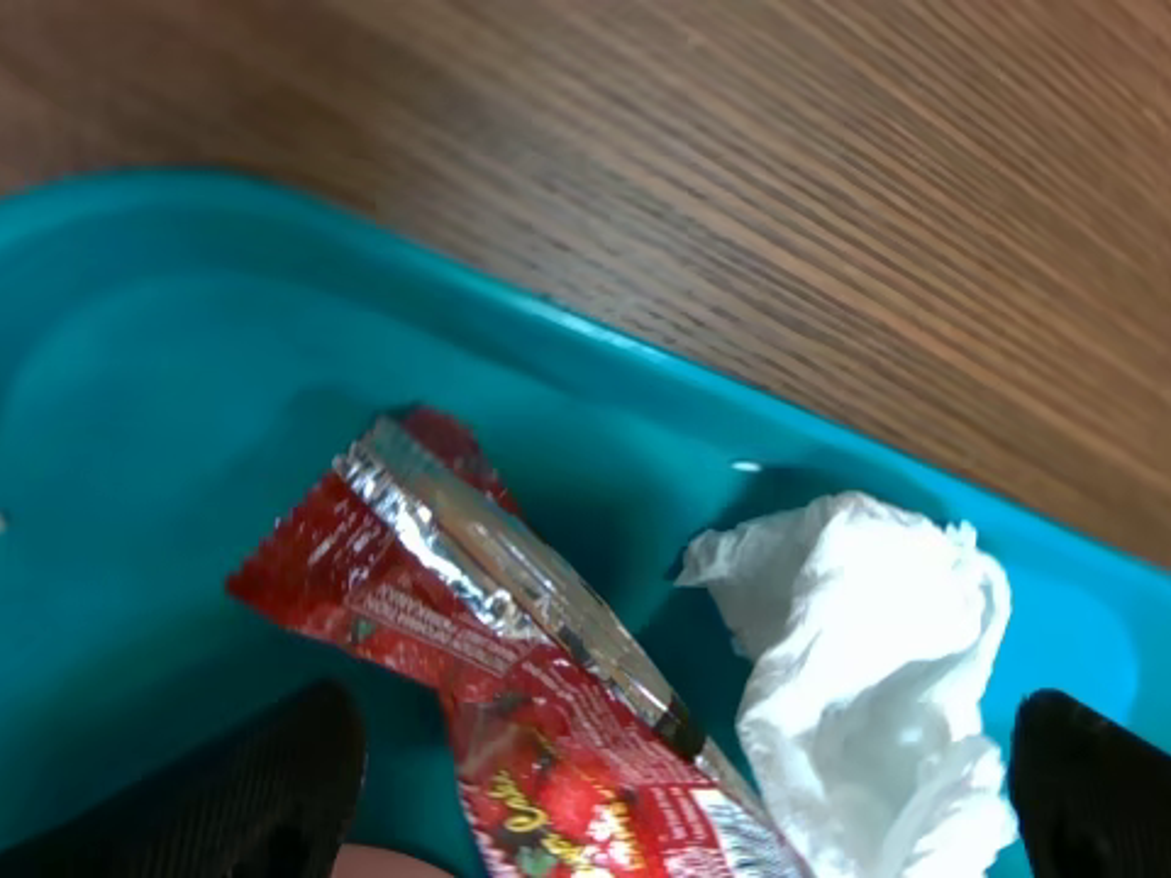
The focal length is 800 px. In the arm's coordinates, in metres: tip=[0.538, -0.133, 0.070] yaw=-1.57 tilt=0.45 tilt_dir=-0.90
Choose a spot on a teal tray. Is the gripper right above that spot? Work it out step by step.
Teal tray: at (128, 367)
Where the gripper would land: (607, 613)
Error right in the picture ≈ -0.071 m
Error up in the picture ≈ 0.038 m
Picture right, in the arm's axes = (cos(yaw), sin(yaw)) = (cos(-1.57), sin(-1.57)) = (0.001, -1.000)
Picture up, in the arm's axes = (-sin(yaw), cos(yaw)) = (1.000, 0.001)
Move = error right × picture right + error up × picture up = -0.071 × (0.001, -1.000) + 0.038 × (1.000, 0.001) = (0.038, 0.071) m
New position = tip + move = (0.538, -0.133) + (0.038, 0.071) = (0.576, -0.062) m
Length of the move = √(0.038² + 0.071²) = 0.081 m
Lined up (within 0.02 m)? 0.081 ≥ 0.02, so no
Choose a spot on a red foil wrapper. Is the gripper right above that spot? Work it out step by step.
Red foil wrapper: at (481, 620)
Where the gripper would land: (607, 613)
Error right in the picture ≈ -0.020 m
Error up in the picture ≈ 0.002 m
Picture right, in the arm's axes = (cos(yaw), sin(yaw)) = (cos(-1.57), sin(-1.57)) = (0.001, -1.000)
Picture up, in the arm's axes = (-sin(yaw), cos(yaw)) = (1.000, 0.001)
Move = error right × picture right + error up × picture up = -0.020 × (0.001, -1.000) + 0.002 × (1.000, 0.001) = (0.002, 0.020) m
New position = tip + move = (0.538, -0.133) + (0.002, 0.020) = (0.540, -0.113) m
Length of the move = √(0.002² + 0.020²) = 0.02010 m
Lined up (within 0.02 m)? 0.02010 ≥ 0.02, so no
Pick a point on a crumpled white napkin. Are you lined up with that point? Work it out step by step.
Crumpled white napkin: at (869, 647)
Where the gripper would land: (607, 613)
Error right in the picture ≈ 0.055 m
Error up in the picture ≈ -0.017 m
Picture right, in the arm's axes = (cos(yaw), sin(yaw)) = (cos(-1.57), sin(-1.57)) = (0.001, -1.000)
Picture up, in the arm's axes = (-sin(yaw), cos(yaw)) = (1.000, 0.001)
Move = error right × picture right + error up × picture up = 0.055 × (0.001, -1.000) + (-0.017) × (1.000, 0.001) = (-0.017, -0.055) m
New position = tip + move = (0.538, -0.133) + (-0.017, -0.055) = (0.521, -0.188) m
Length of the move = √((-0.017)² + (-0.055)²) = 0.058 m
Lined up (within 0.02 m)? 0.058 ≥ 0.02, so no
